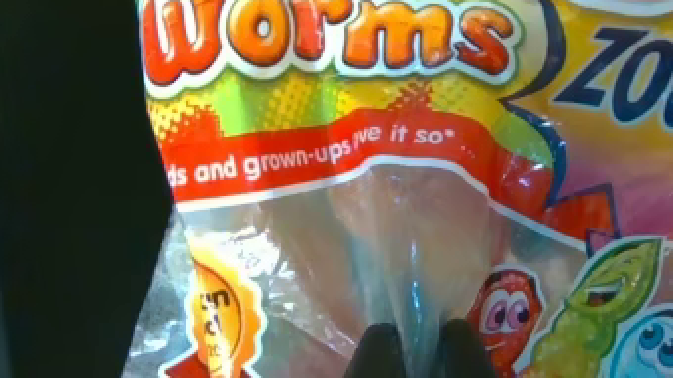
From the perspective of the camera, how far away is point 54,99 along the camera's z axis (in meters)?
0.176

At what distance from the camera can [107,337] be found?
0.181 meters

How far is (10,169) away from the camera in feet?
0.533

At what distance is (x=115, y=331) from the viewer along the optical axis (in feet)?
0.603

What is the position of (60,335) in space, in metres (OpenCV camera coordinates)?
(-0.067, 0.035, 0.169)

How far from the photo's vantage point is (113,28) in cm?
19.7

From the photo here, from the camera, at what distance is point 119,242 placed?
0.190 m

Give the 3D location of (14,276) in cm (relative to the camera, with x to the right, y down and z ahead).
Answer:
(-7.4, 2.0, 16.0)

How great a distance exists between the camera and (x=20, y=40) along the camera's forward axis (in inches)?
6.63

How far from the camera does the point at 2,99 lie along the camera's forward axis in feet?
0.533

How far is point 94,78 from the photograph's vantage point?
18.8 centimetres

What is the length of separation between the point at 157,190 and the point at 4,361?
64 mm

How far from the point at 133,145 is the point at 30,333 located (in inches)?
2.37

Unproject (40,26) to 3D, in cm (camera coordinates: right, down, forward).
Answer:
(-7.7, -4.3, 17.4)
